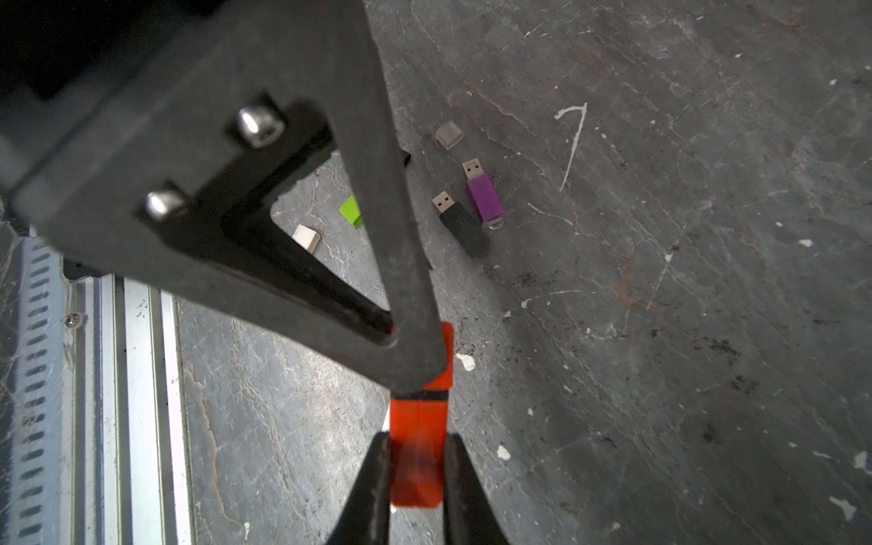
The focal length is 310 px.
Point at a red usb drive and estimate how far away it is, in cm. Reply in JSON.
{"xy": [418, 472], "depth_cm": 8.9}
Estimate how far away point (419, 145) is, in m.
0.236
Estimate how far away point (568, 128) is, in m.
0.226
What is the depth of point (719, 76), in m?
0.223
